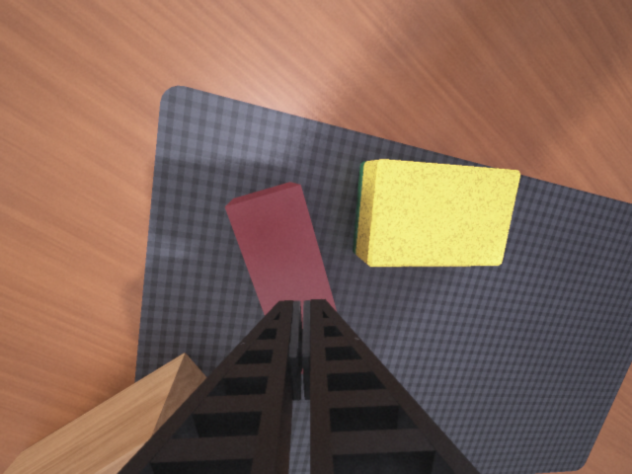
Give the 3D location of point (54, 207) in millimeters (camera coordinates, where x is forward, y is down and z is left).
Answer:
(152, -16, 144)

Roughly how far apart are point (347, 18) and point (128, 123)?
0.14 metres

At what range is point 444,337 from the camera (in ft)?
0.74

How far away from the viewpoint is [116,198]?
0.517 feet

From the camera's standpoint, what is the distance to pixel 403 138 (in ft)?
0.60

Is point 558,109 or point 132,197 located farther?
point 558,109

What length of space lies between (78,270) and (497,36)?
0.30m

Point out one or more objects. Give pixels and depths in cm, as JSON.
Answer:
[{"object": "block", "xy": [279, 246], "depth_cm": 13.5}, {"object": "sponge", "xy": [433, 213], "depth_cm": 16.4}]

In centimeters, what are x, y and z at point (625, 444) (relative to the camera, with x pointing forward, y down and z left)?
(31.6, 23.8, -35.4)

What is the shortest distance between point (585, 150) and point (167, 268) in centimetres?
31.7

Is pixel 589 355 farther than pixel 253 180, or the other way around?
pixel 589 355

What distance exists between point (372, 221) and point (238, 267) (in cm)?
9.0

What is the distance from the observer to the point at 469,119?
0.625 feet

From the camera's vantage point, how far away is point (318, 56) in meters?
0.16

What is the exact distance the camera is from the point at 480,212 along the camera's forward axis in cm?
17.1

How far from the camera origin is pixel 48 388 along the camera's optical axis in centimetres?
17.3

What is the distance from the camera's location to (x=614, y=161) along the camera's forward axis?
0.22 metres

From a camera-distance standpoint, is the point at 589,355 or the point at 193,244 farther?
the point at 589,355
